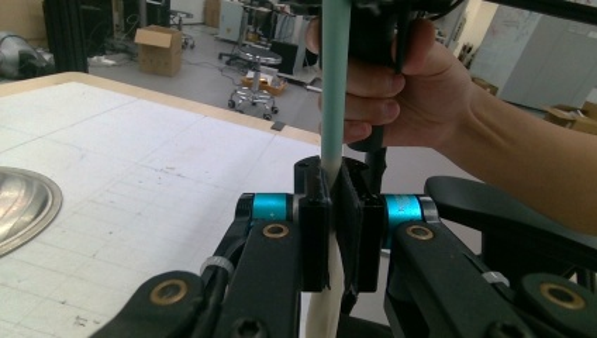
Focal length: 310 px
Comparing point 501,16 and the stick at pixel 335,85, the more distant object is point 501,16.
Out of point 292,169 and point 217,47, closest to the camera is point 292,169.
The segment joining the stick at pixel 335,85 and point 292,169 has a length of 0.35 meters.
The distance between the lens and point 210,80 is 2.86 meters.
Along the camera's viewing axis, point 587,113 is 3.51 meters out.
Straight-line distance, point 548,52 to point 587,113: 0.85 meters.
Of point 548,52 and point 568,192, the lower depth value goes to point 568,192.
